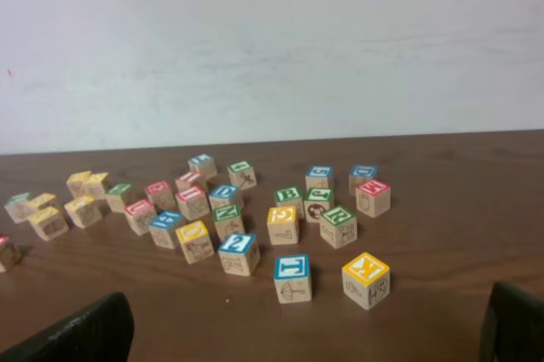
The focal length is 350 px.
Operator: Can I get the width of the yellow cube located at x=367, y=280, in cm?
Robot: 4.5 cm
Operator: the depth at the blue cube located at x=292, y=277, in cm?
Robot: 29.8 cm
